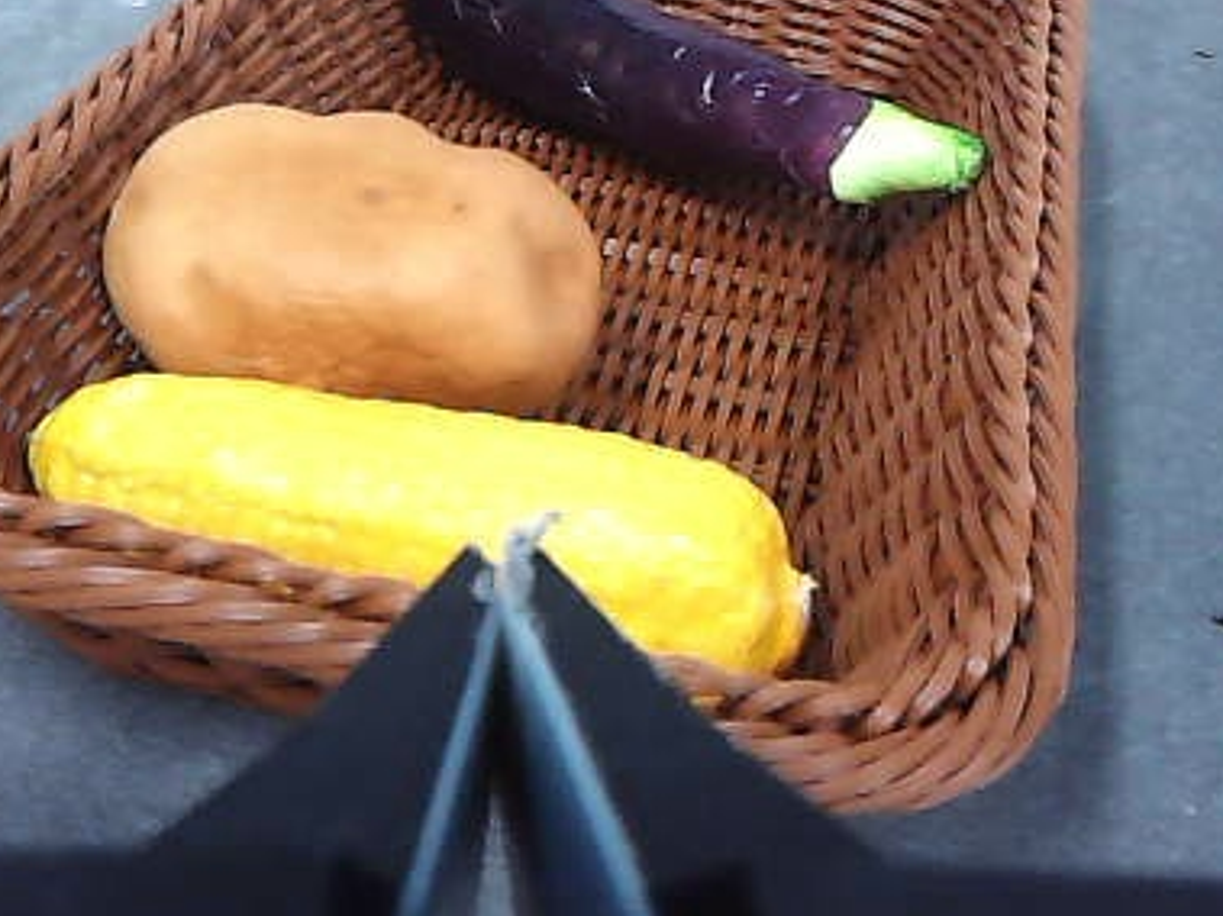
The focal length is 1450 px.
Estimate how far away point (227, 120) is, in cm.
26.7
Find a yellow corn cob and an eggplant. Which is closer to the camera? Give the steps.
Yellow corn cob: at (340, 482), depth ≈ 22.4 cm
Eggplant: at (517, 20), depth ≈ 36.1 cm
Comparison: 22.4 < 36.1
Closer: yellow corn cob
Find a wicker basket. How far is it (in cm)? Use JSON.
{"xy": [869, 359], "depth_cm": 29.4}
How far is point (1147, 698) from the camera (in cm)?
25.9
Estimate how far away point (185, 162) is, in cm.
25.9
